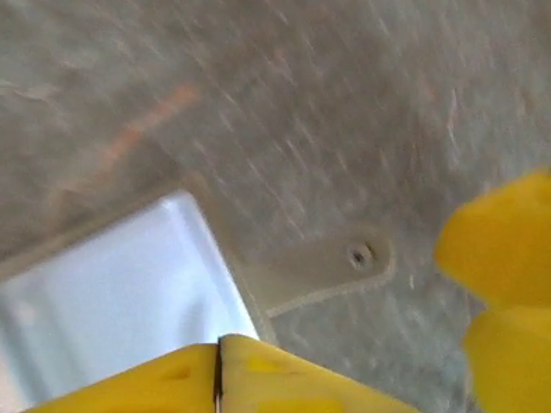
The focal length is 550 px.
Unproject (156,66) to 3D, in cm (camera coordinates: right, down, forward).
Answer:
(-4.5, -5.3, 20.1)

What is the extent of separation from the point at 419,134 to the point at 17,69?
23.2 cm

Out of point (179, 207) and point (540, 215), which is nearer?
point (540, 215)

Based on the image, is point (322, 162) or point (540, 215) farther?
point (322, 162)

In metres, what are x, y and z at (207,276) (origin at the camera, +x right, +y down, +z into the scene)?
(-0.024, 0.024, 0.192)

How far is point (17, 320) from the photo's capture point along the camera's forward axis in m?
0.145

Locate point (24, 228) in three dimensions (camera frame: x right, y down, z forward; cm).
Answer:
(-7.4, 0.7, 15.5)

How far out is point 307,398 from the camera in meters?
0.074

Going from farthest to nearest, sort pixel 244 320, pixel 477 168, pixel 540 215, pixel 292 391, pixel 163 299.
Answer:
pixel 477 168 → pixel 244 320 → pixel 163 299 → pixel 540 215 → pixel 292 391

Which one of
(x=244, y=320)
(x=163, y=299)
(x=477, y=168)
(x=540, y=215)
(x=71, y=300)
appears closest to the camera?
(x=540, y=215)

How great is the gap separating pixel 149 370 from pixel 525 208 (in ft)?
0.326

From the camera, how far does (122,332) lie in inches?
6.50

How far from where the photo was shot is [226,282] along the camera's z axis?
19.7cm

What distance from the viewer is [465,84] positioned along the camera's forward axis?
38.3 centimetres

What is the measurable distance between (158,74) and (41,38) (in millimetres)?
46

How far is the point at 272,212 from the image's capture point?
0.754 feet

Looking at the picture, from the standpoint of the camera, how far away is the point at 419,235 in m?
0.304

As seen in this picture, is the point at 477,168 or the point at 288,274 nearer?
the point at 288,274

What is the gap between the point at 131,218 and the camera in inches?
7.04

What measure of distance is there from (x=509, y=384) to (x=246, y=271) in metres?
0.123

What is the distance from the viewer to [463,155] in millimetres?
358
